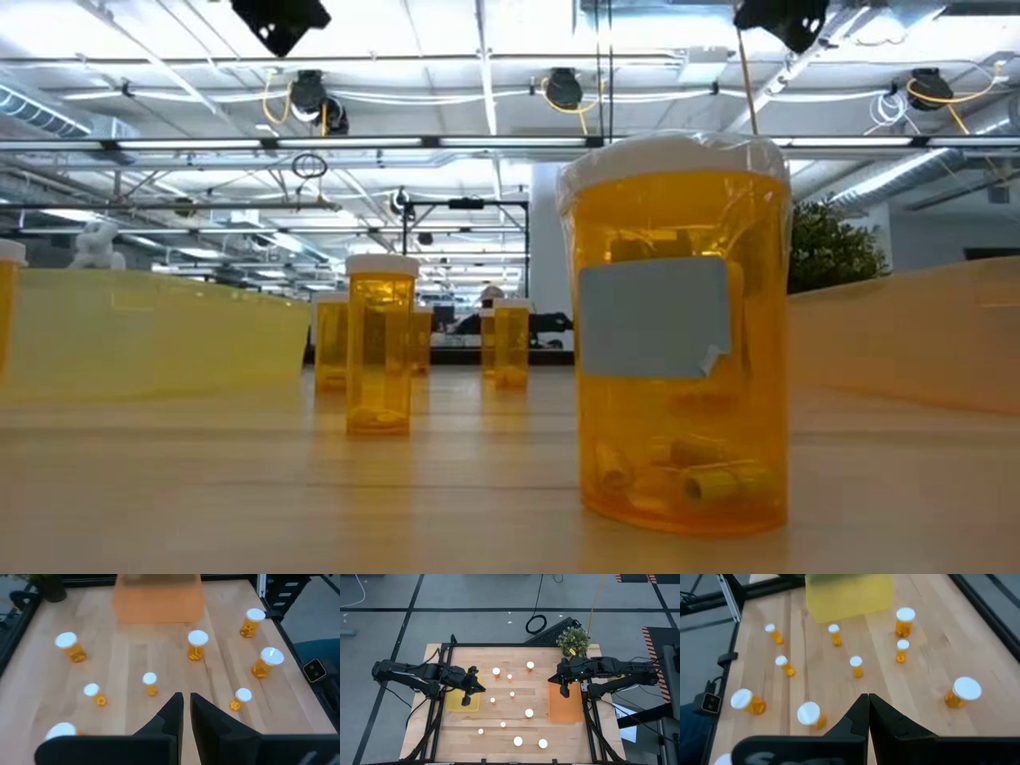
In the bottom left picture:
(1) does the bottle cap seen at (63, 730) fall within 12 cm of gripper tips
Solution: Nope.
